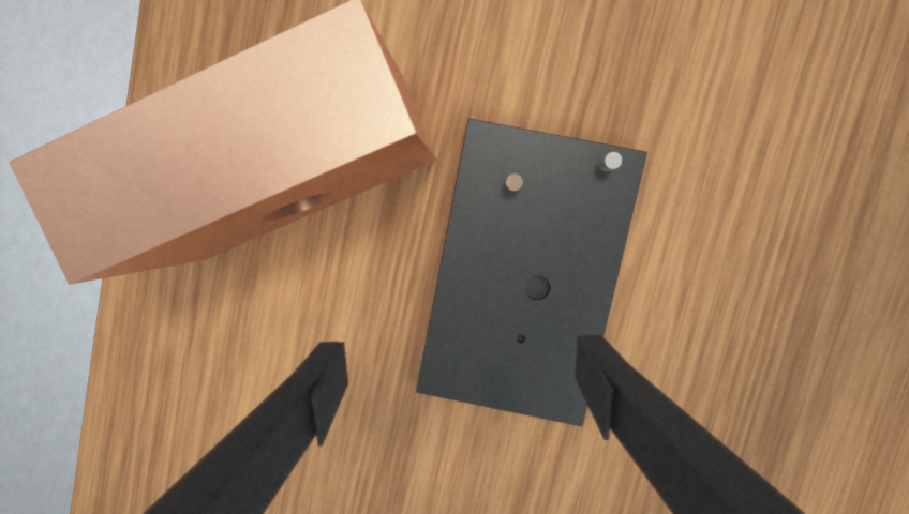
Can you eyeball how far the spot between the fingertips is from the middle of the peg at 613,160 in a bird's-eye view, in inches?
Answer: 3.9 in
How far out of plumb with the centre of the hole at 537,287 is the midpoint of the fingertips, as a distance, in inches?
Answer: 1.5 in
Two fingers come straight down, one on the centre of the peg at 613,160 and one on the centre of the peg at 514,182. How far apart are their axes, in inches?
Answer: 1.9 in
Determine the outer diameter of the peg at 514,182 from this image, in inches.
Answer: 0.3 in
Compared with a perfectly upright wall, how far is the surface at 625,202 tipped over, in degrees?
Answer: 90 degrees
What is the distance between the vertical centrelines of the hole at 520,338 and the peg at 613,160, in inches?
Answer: 4.0 in
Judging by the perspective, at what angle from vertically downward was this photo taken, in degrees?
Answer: 7 degrees
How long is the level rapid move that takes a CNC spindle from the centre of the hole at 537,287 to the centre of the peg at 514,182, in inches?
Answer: 2.2 in
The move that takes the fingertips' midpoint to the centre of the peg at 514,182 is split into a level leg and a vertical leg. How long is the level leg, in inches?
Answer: 2.5 in
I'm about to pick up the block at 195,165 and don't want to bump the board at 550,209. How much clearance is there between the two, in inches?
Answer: 0.5 in
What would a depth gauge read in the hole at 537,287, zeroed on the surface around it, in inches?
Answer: 0.2 in
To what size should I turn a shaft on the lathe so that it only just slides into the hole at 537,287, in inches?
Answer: 0.5 in
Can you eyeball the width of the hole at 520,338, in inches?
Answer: 0.2 in
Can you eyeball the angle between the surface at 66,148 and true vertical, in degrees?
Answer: 90 degrees
